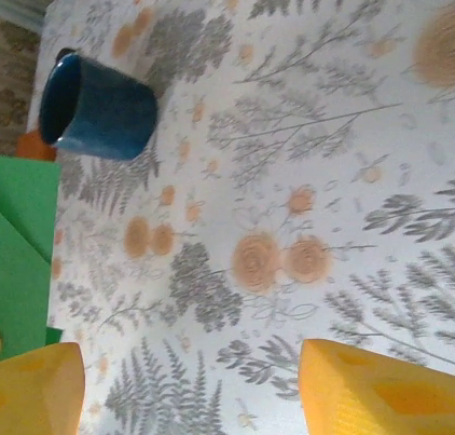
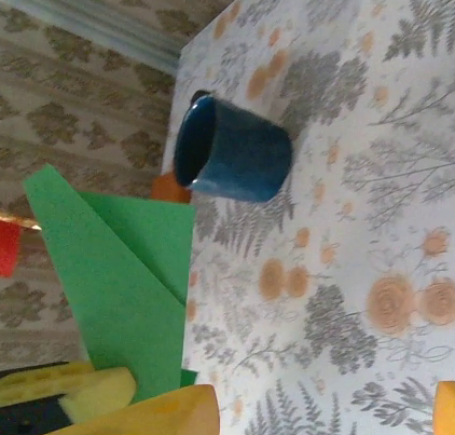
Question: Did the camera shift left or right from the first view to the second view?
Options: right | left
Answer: left

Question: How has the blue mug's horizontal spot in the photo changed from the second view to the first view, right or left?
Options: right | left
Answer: left

